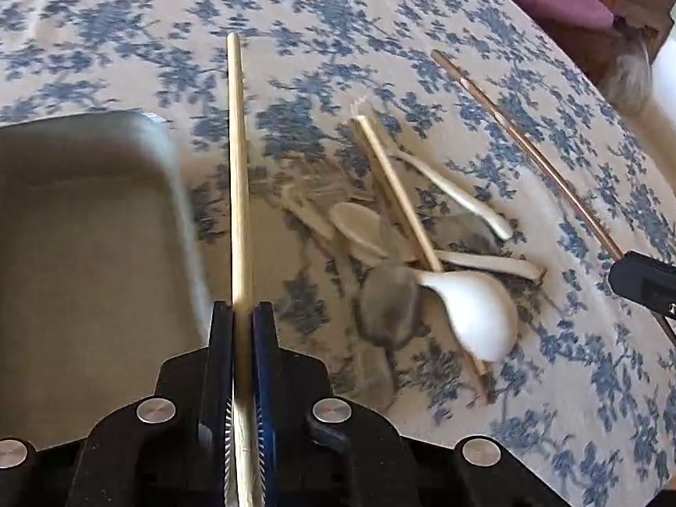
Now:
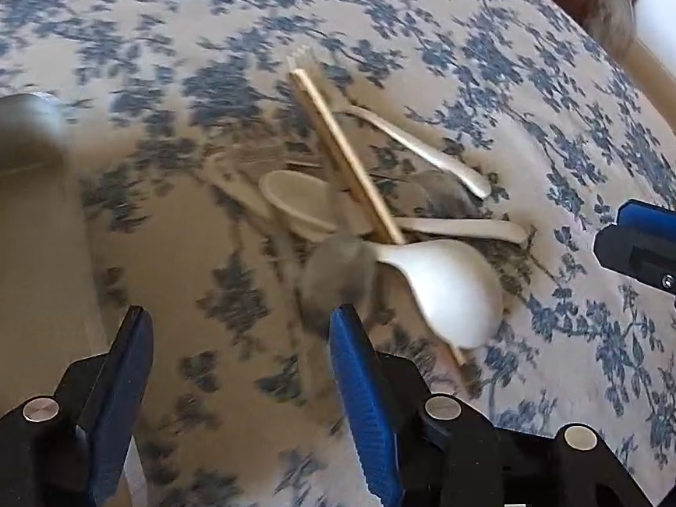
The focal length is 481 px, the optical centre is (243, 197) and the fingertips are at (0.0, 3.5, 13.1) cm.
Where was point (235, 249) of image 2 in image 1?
[302, 266]
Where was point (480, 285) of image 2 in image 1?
[501, 311]
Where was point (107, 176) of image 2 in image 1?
[191, 192]
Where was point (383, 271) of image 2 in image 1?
[423, 294]
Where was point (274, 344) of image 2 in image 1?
[334, 346]
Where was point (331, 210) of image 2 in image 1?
[383, 239]
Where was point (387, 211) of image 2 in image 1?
[428, 244]
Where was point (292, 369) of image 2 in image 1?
[348, 368]
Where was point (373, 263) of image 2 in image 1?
[416, 286]
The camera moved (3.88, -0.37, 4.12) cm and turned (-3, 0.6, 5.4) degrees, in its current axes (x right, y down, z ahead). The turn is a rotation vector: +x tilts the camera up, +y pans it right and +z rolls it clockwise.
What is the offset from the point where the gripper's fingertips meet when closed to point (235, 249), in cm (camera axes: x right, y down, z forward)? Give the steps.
Match in image 1: (302, 266)
Lens distortion: small
Corrected for the turn = (302, 266) rotated by (3, -0.6, -5.4) degrees = (302, 235)
Disparity in x = 302 - 235 = 67 px
Pixels from centre = 302 - 243 = 59 px
Depth = (focal length * move right - pixels from centre * move ahead) / disparity = (481 * 3.88 - 59 * 4.12) / 67 = (1866.28 - 243.08) / 67 = 1623.2 / 67 = 24.2 cm
Right of the camera = (x - centre x) * depth / focal length = (235 - 243) * 24.2 / 481 = -0.4 cm
Down from the camera = (y - centre y) * depth / focal length = (249 - 197) * 24.2 / 481 = 2.6 cm
From the fingertips = (right, down, depth) - fingertips = (-0.4, 2.6, 24.2) - (0.0, 3.5, 13.1) = (-0.4, -0.9, 11.1) cm
Is that point where the fingertips would close? no
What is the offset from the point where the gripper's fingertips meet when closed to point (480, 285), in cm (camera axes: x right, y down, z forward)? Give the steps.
Match in image 1: (501, 311)
Lens distortion: too large to triangulate
Depth ≈ 20.5 cm
Right of the camera ≈ 11.2 cm
Down from the camera ≈ 4.2 cm
From the fingertips = (right, down, depth) - fingertips = (11.2, 4.2, 20.5) - (0.0, 3.5, 13.1) = (11.2, 0.7, 7.4) cm
Is that point where the fingertips would close? no
